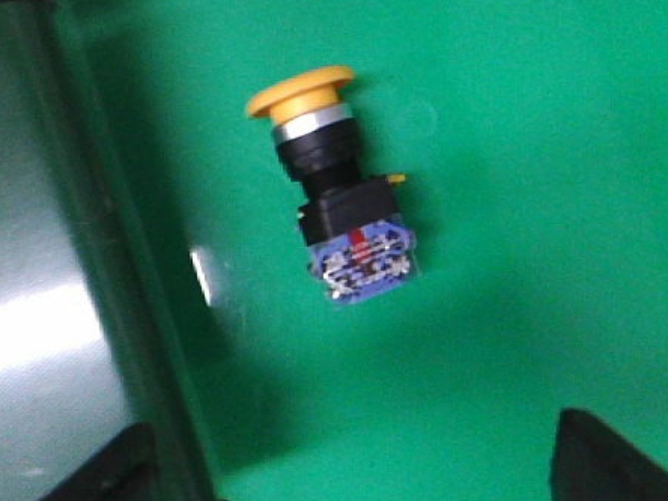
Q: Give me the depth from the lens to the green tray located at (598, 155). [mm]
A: Approx. 277 mm
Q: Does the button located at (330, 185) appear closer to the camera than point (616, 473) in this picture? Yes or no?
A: No
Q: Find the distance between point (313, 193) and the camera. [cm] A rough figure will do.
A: Approx. 25 cm
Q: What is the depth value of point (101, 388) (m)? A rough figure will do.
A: Approx. 0.20 m
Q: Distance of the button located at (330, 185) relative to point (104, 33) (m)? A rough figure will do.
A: Approx. 0.10 m
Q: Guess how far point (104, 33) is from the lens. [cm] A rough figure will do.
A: Approx. 27 cm
